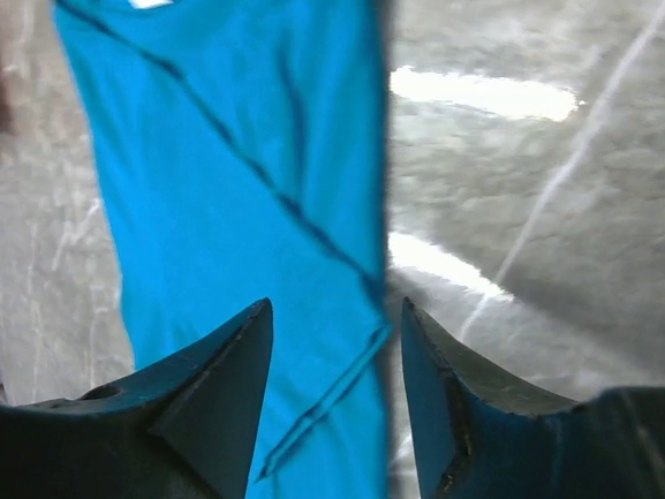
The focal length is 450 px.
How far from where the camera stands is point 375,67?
16.2cm

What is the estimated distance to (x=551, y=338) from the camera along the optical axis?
0.15m

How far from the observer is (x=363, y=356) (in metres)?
0.20

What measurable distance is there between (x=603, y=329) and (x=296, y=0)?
160 millimetres

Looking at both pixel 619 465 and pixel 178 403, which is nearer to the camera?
pixel 619 465

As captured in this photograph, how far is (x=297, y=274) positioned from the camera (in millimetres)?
211

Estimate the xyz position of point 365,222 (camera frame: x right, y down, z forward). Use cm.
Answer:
(1.3, -1.1, 18.1)

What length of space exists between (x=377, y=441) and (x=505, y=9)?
0.592ft

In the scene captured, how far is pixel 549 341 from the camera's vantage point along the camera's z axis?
150 millimetres

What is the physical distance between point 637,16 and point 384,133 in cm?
8.5

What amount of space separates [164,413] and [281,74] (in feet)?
0.52

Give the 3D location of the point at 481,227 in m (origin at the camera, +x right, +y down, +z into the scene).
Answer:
(0.052, -0.008, 0.156)

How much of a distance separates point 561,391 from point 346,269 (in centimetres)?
9.3

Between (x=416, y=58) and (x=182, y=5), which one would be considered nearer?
(x=416, y=58)

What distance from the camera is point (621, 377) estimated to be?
138 millimetres

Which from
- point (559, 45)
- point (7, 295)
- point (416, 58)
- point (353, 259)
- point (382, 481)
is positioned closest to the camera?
point (559, 45)

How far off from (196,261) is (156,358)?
0.10 meters

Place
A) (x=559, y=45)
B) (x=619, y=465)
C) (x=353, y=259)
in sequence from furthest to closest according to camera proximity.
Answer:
1. (x=353, y=259)
2. (x=559, y=45)
3. (x=619, y=465)

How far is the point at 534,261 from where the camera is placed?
147mm

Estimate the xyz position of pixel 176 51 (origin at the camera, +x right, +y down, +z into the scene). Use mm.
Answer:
(-78, -100, 232)

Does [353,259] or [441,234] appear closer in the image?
[441,234]

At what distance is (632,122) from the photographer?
4.73 inches

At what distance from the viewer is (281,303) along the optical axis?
22.3cm
